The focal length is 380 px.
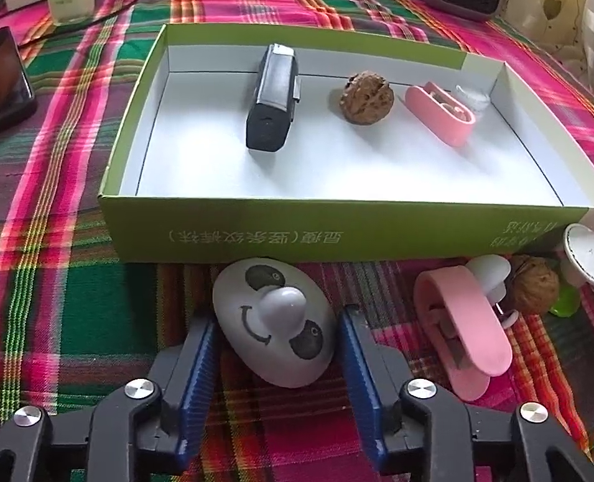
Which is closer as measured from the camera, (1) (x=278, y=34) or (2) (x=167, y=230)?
(2) (x=167, y=230)

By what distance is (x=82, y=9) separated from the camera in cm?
26.0

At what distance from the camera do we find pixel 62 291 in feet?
0.41

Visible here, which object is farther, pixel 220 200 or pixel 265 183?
pixel 265 183

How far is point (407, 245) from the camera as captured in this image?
14.1 cm

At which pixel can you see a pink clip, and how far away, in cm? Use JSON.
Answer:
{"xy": [441, 113], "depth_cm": 20.3}

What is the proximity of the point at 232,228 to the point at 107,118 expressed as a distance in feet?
0.40

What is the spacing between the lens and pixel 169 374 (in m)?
0.09

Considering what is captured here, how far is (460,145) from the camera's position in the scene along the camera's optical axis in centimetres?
20.9

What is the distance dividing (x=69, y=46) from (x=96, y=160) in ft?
0.51

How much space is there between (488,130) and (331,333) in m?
0.19

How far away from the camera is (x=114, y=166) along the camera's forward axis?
0.12 m

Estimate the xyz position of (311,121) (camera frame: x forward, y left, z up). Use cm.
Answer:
(20.0, -0.8, 6.5)

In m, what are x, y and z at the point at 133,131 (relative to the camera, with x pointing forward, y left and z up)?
(0.143, 0.067, 0.045)

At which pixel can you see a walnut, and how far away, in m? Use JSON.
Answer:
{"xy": [367, 96], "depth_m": 0.189}

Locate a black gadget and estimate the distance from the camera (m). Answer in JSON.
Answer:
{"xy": [273, 98], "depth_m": 0.164}

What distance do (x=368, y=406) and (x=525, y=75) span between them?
0.39m

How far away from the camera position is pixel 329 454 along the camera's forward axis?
0.11m

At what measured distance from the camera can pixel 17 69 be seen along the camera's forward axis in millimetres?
190

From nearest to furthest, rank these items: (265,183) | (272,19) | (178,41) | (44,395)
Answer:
(44,395) → (265,183) → (178,41) → (272,19)
